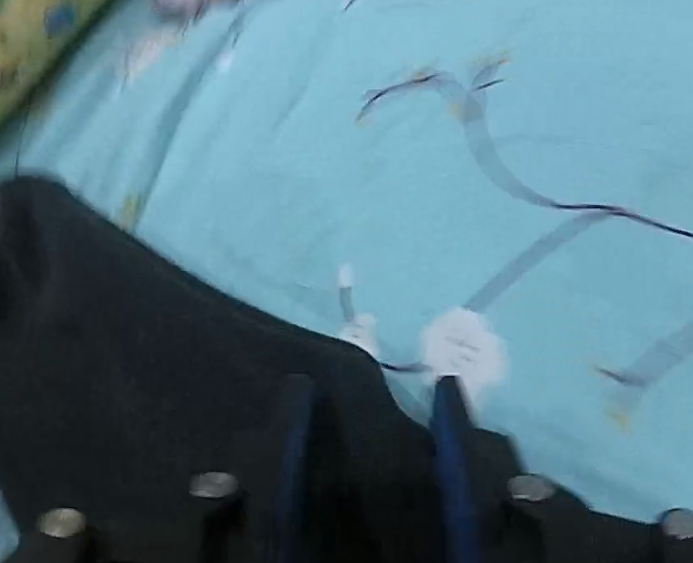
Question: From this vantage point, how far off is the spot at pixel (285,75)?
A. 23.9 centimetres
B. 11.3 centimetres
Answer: A

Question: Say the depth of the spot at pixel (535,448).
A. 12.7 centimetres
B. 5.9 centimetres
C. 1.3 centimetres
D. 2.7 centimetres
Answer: A

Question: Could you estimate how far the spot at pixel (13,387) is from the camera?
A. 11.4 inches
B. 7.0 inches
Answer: B

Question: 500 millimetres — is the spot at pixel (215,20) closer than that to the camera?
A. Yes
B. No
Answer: A

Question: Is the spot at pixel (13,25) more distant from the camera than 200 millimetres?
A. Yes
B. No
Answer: A

